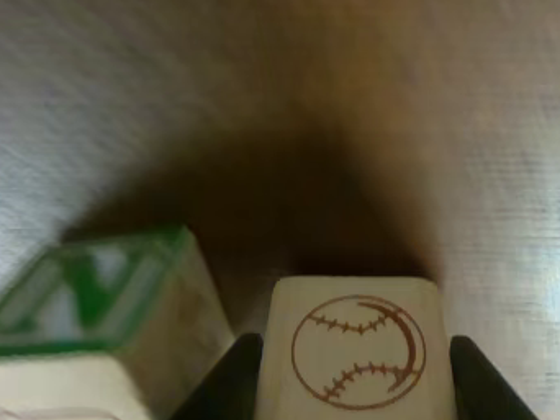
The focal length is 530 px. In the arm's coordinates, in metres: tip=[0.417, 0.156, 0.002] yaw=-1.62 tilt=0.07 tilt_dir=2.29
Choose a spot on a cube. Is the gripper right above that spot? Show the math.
Cube: at (76, 363)
Going straight down, the gripper lands at: (356, 321)
Error right in the image ≈ -0.037 m
Error up in the image ≈ 0.017 m (measured parallel to the ground, though from here the point appears below the landing spot)
Image right, in the arm's axes = (cos(yaw), sin(yaw)) = (cos(-1.62), sin(-1.62)) = (-0.049, -0.999)
Image up, in the arm's axes = (-sin(yaw), cos(yaw)) = (0.999, -0.049)
Move = error right × image right + error up × image up = -0.037 × (-0.049, -0.999) + 0.017 × (0.999, -0.049) = (0.019, 0.036) m
New position = tip + move = (0.417, 0.156) + (0.019, 0.036) = (0.436, 0.192) m
Distance to move = √(0.019² + 0.036²) = 0.041 m
Lined up (within 0.02 m)? 0.041 ≥ 0.02, so no
